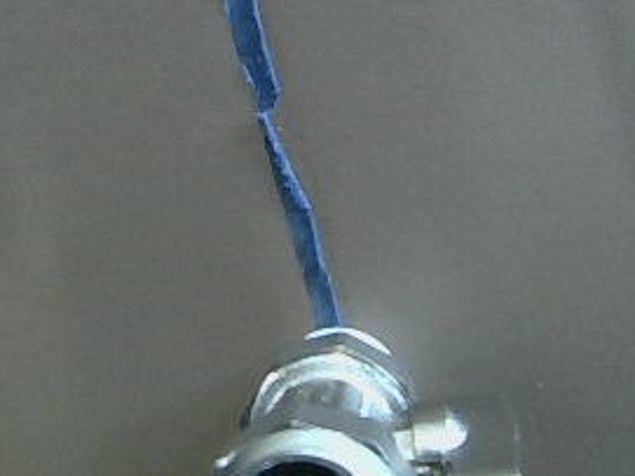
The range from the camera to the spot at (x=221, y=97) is twenty-seven centimetres.
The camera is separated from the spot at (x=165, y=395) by twenty-nine centimetres.
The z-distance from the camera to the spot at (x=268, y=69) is twenty-seven centimetres.
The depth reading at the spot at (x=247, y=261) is twenty-eight centimetres.
